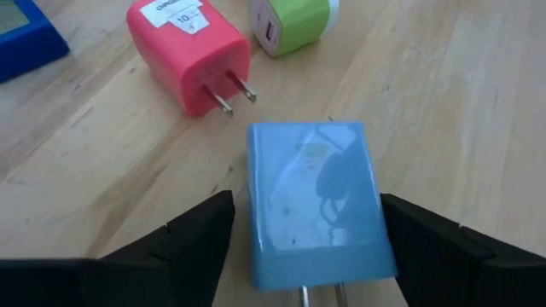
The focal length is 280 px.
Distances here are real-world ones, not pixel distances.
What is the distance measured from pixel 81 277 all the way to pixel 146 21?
0.315 ft

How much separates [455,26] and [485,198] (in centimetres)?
10.7

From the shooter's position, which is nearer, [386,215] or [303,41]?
[386,215]

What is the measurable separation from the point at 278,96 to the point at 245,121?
0.02 meters

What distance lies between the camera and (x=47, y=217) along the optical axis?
95 mm

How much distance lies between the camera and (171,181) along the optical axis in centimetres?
10.6

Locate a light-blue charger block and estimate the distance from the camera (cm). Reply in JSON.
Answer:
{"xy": [311, 188], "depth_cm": 8.8}

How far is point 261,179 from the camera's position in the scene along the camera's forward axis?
0.09 meters

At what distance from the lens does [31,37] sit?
0.11 meters

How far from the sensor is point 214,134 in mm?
116

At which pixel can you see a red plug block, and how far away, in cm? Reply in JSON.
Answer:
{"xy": [192, 55], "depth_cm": 9.8}

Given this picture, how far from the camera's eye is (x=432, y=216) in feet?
0.26

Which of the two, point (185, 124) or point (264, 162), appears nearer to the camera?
point (264, 162)

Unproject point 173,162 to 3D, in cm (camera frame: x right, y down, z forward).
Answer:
(-4.0, 0.3, 10.9)

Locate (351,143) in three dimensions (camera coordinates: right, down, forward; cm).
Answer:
(2.7, -0.4, 9.6)

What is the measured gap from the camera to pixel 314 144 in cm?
9.4

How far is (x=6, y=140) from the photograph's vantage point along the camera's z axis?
0.10 m

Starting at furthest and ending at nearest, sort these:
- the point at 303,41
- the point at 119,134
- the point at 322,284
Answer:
the point at 303,41, the point at 119,134, the point at 322,284

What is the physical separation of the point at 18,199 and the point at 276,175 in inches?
3.64
